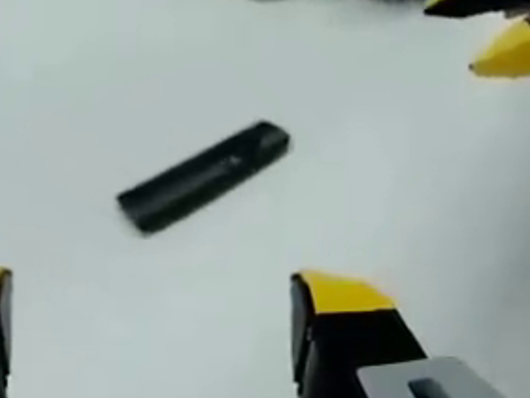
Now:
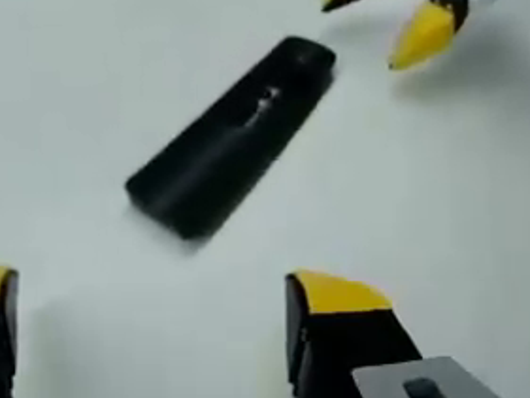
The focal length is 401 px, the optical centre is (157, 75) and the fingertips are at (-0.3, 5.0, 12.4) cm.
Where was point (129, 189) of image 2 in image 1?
[119, 201]
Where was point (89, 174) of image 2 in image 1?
[91, 196]
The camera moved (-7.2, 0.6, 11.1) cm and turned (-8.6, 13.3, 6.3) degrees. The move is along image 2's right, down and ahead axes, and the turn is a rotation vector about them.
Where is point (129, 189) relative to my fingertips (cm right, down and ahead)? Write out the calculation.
Same point in image 1: (119, 201)
Lens distortion: small
Without the rotation = (119, 201) rotated by (8.6, -13.3, -6.3) degrees = (36, 150)
Shift in x = 36 - 129 = -93 px
Pixels from centre = 36 - 157 = -121 px
Depth = (focal length · move right - pixels from centre · move ahead) / shift = (401 · (-7.2) - (-121) · 11.1) / (-93) = (-2887.2 - (-1343.1)) / (-93) = -1544.1 / (-93) = 16.6 cm
Right of the camera ≈ -1.2 cm
Down from the camera ≈ 4.9 cm
From the fingertips = (right, down, depth) - fingertips = (-1.2, 4.9, 16.6) - (-0.3, 5.0, 12.4) = (-0.9, -0.1, 4.2) cm
Between the fingers? no
